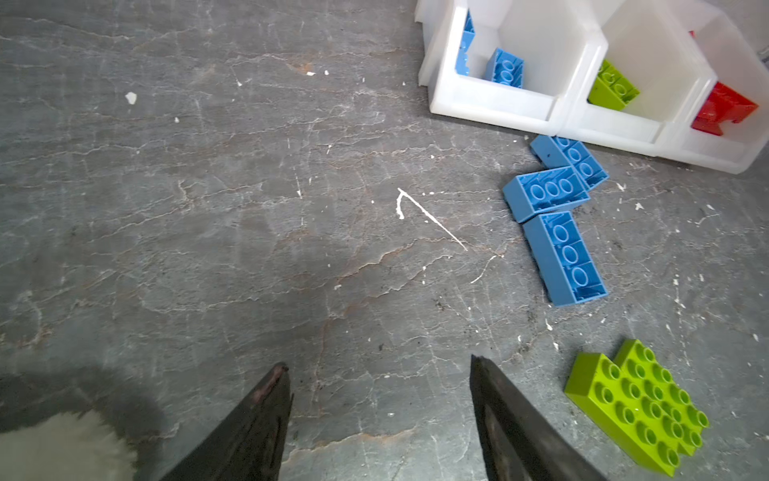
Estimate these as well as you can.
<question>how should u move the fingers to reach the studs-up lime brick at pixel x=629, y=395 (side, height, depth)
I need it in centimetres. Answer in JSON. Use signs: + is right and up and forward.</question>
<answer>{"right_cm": 15.7, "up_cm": -7.7, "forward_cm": 4.5}</answer>
